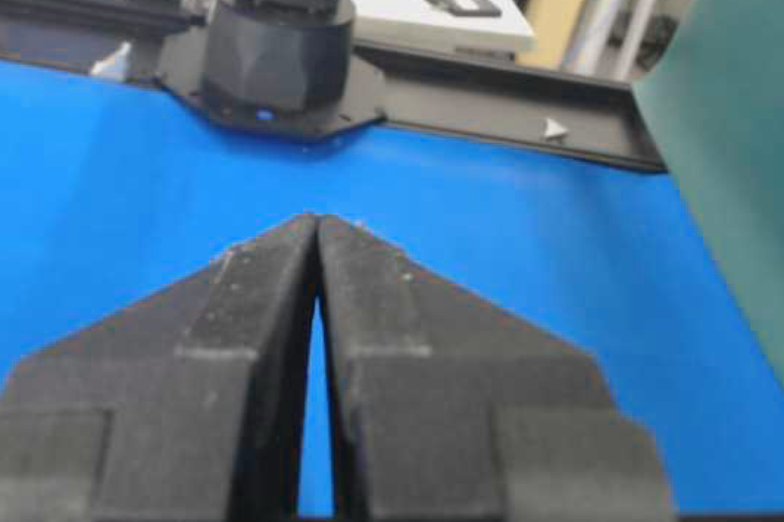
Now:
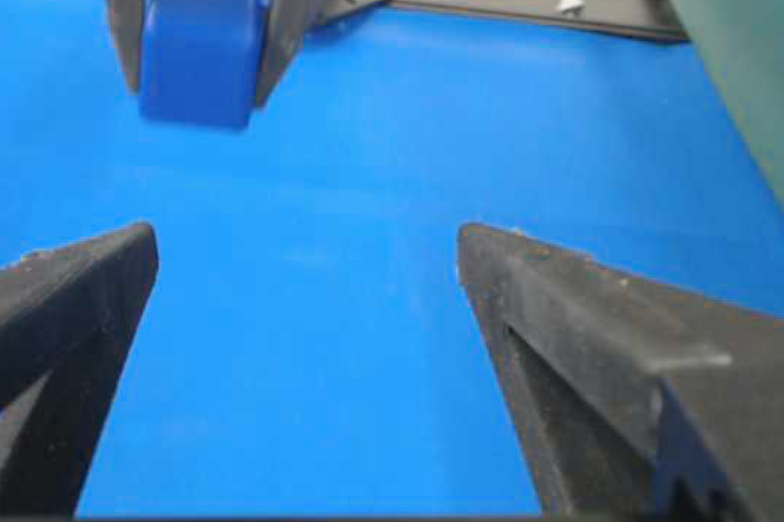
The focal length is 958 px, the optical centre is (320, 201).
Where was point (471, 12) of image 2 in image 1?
[460, 135]
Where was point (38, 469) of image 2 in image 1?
on the gripper
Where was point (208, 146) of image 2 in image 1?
[204, 249]
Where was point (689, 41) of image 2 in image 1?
[666, 172]
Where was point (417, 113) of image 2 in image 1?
[406, 228]
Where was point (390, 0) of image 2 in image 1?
[384, 120]
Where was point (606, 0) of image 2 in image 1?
[589, 130]
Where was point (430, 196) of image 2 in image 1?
hidden
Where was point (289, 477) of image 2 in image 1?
out of view
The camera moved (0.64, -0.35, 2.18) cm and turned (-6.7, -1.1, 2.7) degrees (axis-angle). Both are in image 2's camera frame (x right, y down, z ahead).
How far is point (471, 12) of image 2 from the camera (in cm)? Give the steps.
Same point in image 1: (460, 135)
Lens distortion: small
Corrected for the turn = (460, 135) rotated by (6.7, 1.1, -2.7) degrees = (475, 14)
Shift in x = 475 - 471 = 4 px, too small to triangulate
Depth: about 76.0 cm
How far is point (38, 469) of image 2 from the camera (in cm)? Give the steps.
Same point in image 1: it moves with the camera, so can't triangulate
Depth: about 12.0 cm
